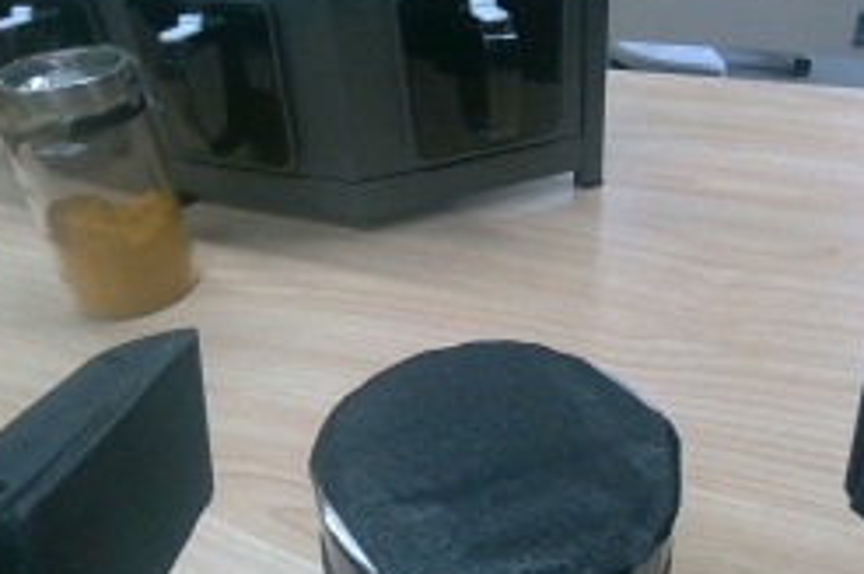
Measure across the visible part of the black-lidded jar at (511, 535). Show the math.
Actual size ≈ 5.5 cm
Opposite edges: (320, 535), (669, 535)
Apparent size = 669 - 320 = 349 px
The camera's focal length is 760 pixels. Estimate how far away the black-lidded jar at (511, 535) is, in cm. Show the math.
Distance from the camera = focal length · actual size / apparent size = 760 · 5.5 / 349 = 12.0 cm
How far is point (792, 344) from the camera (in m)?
0.350
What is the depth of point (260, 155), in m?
0.451
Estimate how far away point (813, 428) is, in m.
0.305
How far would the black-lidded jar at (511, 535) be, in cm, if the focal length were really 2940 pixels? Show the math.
Distance from the camera = focal length · actual size / apparent size = 2940 · 5.5 / 349 = 46.3 cm
